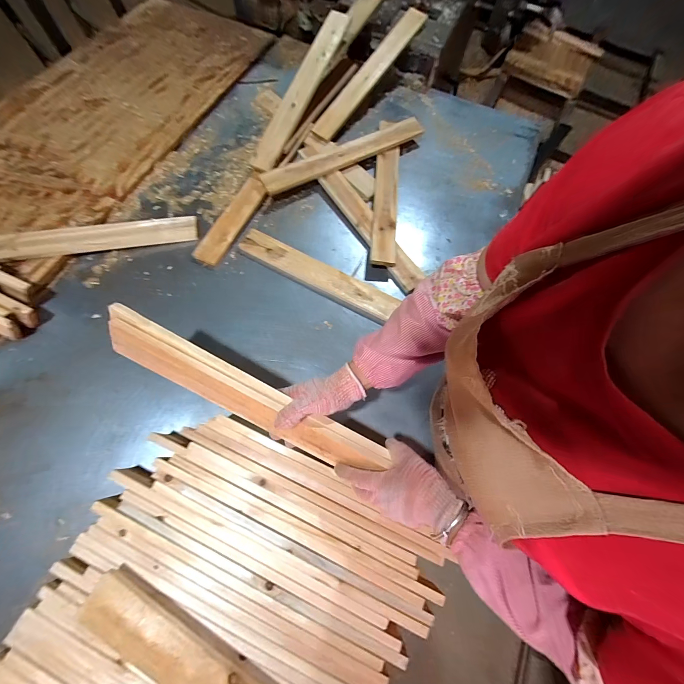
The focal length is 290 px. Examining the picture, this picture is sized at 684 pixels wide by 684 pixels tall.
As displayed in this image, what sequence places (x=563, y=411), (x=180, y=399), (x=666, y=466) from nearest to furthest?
(x=666, y=466)
(x=563, y=411)
(x=180, y=399)

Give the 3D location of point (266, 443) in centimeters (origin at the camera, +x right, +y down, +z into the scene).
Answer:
(-13.4, 18.0, 52.1)

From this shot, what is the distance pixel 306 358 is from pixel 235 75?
939mm

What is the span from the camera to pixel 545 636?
293 millimetres

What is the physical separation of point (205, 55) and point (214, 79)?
0.423 ft

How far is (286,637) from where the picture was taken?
428 mm

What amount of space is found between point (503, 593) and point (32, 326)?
899 millimetres

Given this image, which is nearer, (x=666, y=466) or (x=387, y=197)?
(x=666, y=466)

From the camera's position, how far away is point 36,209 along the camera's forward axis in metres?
0.673

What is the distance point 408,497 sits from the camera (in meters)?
0.394

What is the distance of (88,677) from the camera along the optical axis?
1.292 ft

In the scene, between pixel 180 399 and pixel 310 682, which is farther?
pixel 180 399

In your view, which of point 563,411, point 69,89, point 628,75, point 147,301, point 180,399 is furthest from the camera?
point 628,75

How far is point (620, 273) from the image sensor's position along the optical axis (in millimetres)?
185

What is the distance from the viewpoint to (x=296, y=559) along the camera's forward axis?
0.462m

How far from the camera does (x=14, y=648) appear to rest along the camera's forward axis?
0.395 meters

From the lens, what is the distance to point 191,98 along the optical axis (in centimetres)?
84.7

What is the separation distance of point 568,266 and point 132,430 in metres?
0.697

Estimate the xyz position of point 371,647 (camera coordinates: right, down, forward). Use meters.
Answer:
(0.043, 0.447, 0.431)

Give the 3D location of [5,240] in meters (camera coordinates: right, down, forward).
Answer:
(-0.722, -0.218, 0.631)

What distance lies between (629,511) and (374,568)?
0.418 metres

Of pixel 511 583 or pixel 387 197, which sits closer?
pixel 511 583

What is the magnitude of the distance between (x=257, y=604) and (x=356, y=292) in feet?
1.900
